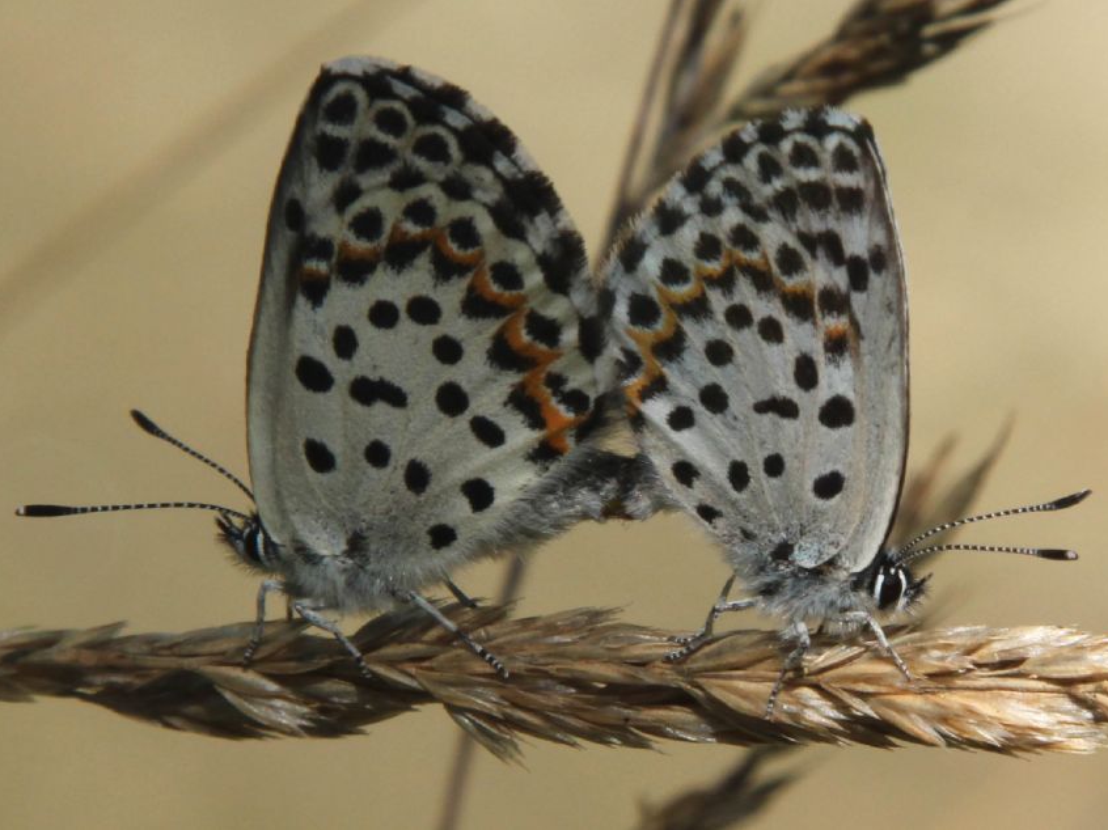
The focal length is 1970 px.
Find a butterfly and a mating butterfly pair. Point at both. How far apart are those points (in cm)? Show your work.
Butterfly: pixel (413, 352), depth ≈ 5.9 cm
Mating butterfly pair: pixel (536, 364), depth ≈ 6.0 cm
Difference in the image plane ≈ 0.4 cm
Depth difference = 6.0 − 5.9 = 0.1 cm
Distance = √(difference in the image plane² + depth difference²) = √(0.4² + 0.1²) = 0.4 cm
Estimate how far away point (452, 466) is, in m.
0.06
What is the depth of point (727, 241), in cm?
6.1
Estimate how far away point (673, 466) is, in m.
0.06
